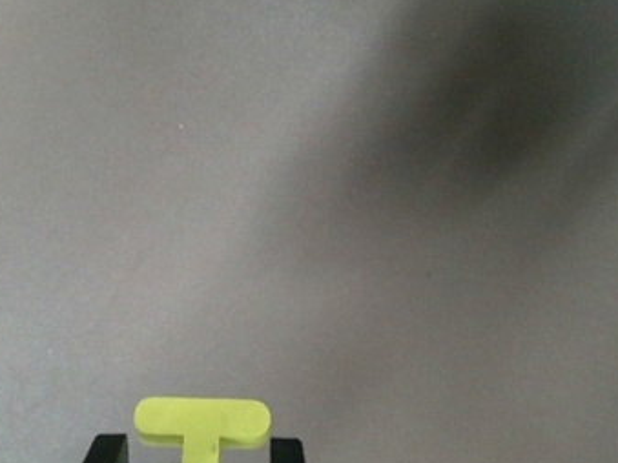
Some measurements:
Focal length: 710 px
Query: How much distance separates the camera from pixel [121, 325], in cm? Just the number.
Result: 27.5
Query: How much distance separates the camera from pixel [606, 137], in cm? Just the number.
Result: 28.8
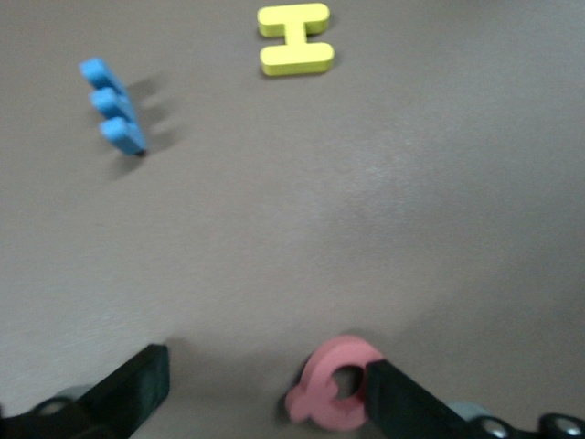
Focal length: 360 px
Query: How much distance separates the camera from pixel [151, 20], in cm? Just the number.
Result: 16.7
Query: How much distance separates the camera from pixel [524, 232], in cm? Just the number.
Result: 14.7
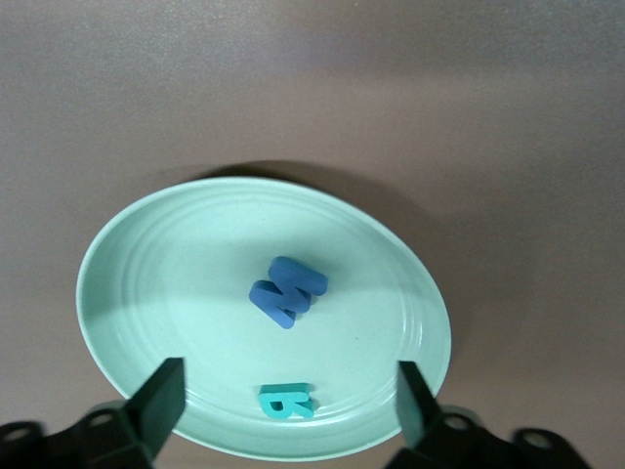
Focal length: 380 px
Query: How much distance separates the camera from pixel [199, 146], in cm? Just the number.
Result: 18.0
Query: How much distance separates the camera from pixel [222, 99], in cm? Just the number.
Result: 16.8
